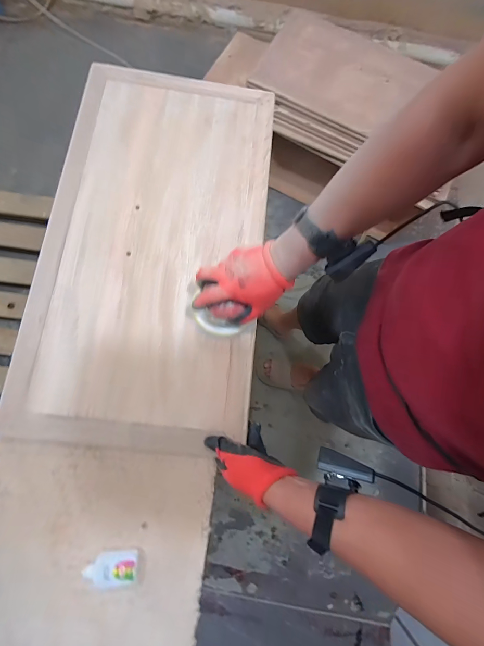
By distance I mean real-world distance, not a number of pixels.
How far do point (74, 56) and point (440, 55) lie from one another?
6.126 ft

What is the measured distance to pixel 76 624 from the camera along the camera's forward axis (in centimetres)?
44.8

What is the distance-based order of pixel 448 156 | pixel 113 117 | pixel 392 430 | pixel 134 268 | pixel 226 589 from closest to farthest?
pixel 448 156
pixel 392 430
pixel 134 268
pixel 113 117
pixel 226 589

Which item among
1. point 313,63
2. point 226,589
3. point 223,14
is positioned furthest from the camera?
point 223,14

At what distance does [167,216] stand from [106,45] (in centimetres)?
171.4

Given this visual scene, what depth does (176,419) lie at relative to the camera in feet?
1.62

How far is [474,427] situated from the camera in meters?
0.28

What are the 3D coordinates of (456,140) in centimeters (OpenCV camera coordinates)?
(19.1, -16.4, 26.9)

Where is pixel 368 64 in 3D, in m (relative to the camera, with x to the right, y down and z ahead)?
(0.436, -0.898, 1.018)

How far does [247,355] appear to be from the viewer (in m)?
0.53

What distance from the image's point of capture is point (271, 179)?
1384 millimetres

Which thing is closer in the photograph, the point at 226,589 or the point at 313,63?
the point at 313,63

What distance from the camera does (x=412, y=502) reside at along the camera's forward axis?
1.21 meters

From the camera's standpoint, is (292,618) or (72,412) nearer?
(72,412)

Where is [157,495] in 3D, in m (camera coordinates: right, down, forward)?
(-0.136, 0.271, 0.481)

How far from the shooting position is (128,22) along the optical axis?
1518mm

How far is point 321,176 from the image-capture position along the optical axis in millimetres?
1369

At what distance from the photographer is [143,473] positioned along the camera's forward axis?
1.573 feet

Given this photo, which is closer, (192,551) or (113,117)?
(192,551)

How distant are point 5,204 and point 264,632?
1910 mm

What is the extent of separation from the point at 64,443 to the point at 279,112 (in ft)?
3.75

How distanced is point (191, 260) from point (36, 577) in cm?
54.7

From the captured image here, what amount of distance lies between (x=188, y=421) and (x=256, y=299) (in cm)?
23.3
